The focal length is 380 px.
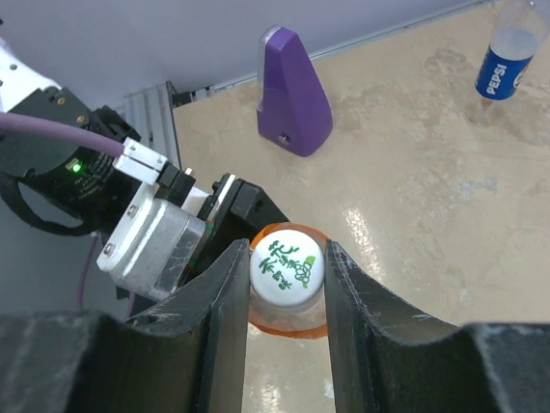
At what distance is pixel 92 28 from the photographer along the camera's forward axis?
633 mm

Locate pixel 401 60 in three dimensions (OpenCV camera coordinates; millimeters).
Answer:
(232, -267, 678)

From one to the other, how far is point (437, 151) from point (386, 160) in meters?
0.08

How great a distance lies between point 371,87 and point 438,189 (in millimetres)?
228

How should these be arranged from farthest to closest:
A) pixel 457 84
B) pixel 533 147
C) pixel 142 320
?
pixel 457 84 > pixel 533 147 > pixel 142 320

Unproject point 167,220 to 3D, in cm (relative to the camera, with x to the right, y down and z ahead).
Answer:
(-4.7, 0.6, 16.7)

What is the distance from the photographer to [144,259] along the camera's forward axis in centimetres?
16.3

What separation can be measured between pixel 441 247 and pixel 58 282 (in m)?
0.59

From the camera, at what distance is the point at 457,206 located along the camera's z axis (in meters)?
0.54

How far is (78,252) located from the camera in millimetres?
632

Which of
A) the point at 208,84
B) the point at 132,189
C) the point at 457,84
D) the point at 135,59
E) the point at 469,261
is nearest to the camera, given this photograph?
the point at 132,189

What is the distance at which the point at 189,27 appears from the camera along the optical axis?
67.0cm

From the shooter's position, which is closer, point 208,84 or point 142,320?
point 142,320

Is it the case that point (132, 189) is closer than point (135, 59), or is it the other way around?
point (132, 189)

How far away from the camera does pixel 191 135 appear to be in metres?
0.70

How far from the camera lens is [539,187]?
527mm

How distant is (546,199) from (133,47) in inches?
28.03

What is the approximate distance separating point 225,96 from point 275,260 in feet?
2.10

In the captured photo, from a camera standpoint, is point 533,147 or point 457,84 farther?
point 457,84

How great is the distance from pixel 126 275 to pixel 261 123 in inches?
19.61

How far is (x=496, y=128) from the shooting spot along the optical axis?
0.58 m

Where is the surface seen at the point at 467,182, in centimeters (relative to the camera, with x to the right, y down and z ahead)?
(28.8, -3.5, 55.2)

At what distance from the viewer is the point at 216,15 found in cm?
66.4
